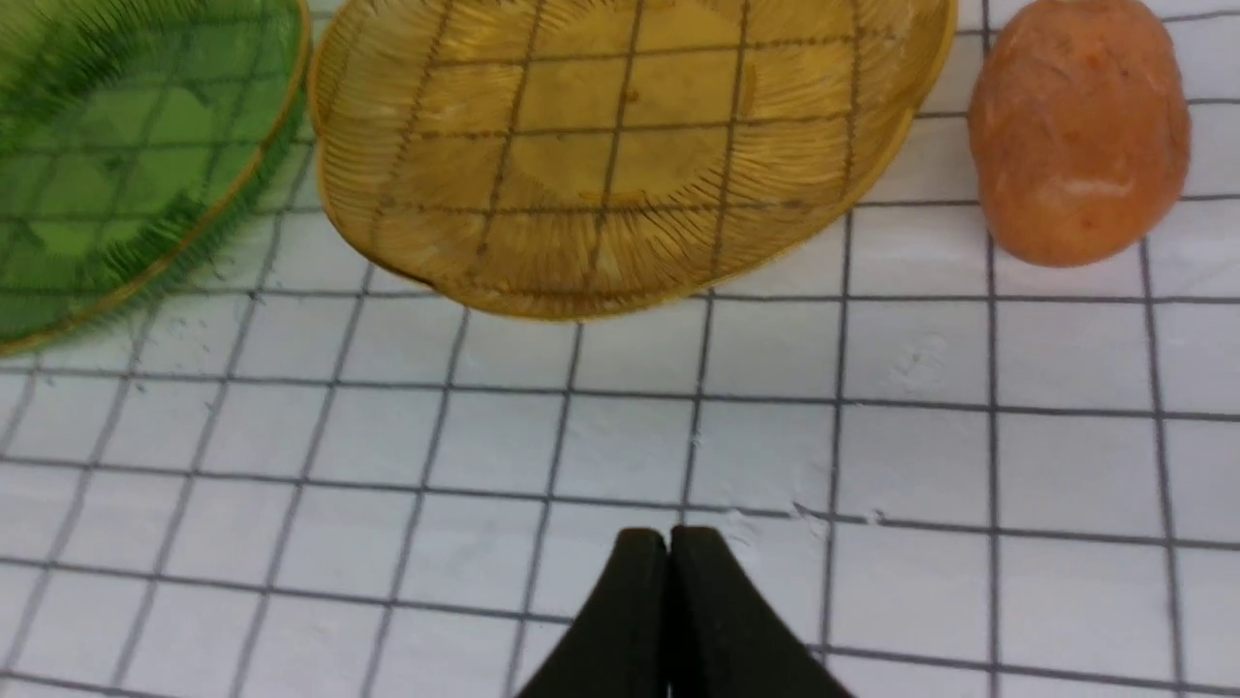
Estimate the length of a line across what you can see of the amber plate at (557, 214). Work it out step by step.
True size ≈ 22.2 cm
Edge pixels: (317, 160), (890, 160)
Apparent size = 890 − 317 = 573 px
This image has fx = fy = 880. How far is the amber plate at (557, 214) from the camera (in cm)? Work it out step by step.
Depth = focal length × true size / apparent size = 880 × 22.2 / 573 = 34.1 cm
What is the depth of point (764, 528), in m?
0.29
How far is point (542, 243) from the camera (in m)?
0.35
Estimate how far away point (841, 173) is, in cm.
33.0
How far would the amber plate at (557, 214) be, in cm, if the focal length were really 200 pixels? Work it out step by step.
Depth = focal length × true size / apparent size = 200 × 22.2 / 573 = 7.7 cm
